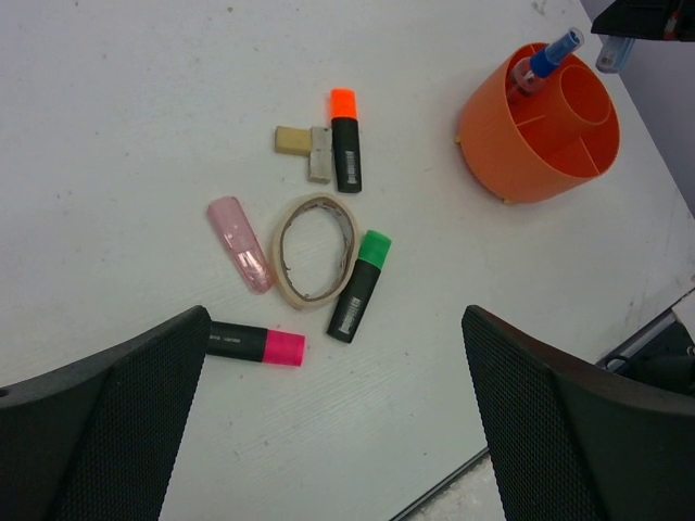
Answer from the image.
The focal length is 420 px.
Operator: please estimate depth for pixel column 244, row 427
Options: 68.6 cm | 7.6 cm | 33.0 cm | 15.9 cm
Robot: 33.0 cm
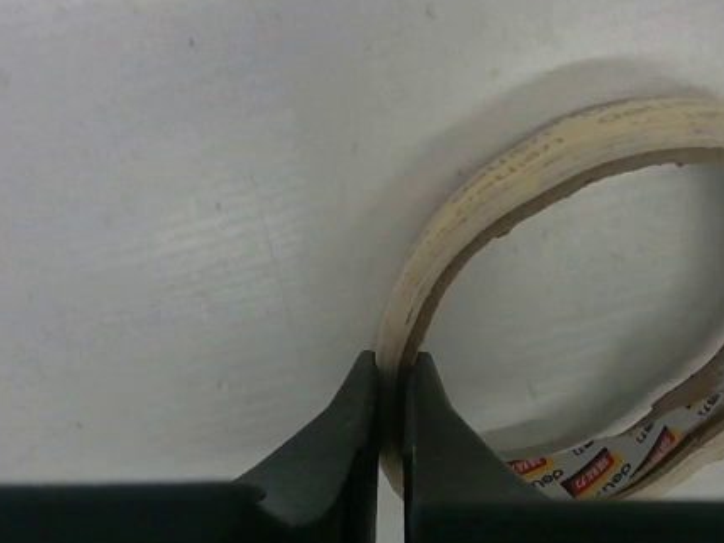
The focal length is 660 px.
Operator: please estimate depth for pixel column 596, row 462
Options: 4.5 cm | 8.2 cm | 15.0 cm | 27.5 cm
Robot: 15.0 cm
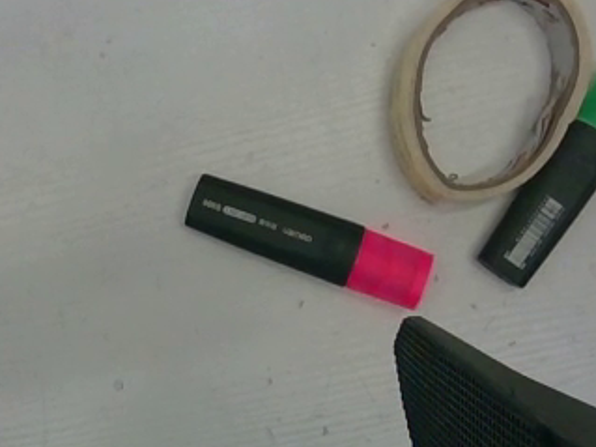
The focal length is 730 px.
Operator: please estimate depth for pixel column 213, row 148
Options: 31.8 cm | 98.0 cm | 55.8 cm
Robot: 31.8 cm
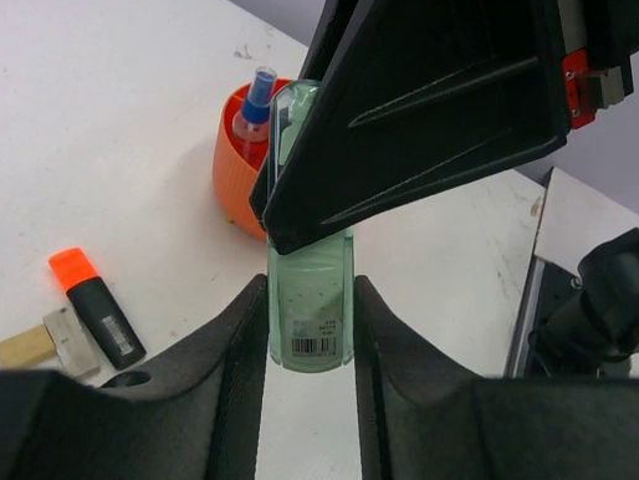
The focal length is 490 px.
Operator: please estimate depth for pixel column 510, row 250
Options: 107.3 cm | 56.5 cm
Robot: 56.5 cm
